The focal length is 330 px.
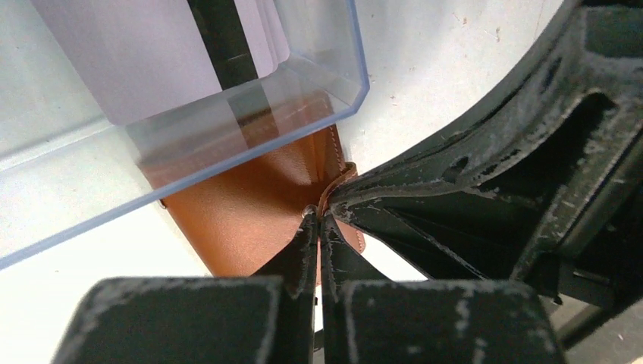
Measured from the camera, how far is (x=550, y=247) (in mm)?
77

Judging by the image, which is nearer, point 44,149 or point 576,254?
point 576,254

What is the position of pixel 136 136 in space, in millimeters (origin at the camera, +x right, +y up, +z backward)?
(-69, 17, -120)

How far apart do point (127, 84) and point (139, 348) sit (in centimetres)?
8.9

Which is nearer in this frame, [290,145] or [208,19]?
[208,19]

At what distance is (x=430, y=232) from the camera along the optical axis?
0.390ft

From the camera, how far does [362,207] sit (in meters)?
0.14

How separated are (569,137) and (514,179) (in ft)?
0.06

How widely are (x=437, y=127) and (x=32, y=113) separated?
17.9cm

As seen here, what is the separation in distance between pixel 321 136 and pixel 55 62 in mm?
95

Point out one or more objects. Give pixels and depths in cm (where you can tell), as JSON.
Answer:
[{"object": "clear plastic box", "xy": [182, 144]}, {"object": "credit cards", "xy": [137, 54], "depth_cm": 9.3}, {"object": "card holder", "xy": [242, 220], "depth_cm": 14.5}]

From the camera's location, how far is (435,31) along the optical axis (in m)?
0.15

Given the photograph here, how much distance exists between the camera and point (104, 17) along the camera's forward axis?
0.09m

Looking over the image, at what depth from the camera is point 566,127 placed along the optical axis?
0.206 ft

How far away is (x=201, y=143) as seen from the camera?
12.4cm

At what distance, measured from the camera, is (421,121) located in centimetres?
17.9

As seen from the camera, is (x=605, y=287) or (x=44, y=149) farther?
(x=44, y=149)

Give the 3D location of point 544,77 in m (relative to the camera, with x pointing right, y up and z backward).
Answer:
(0.044, 0.021, -0.064)
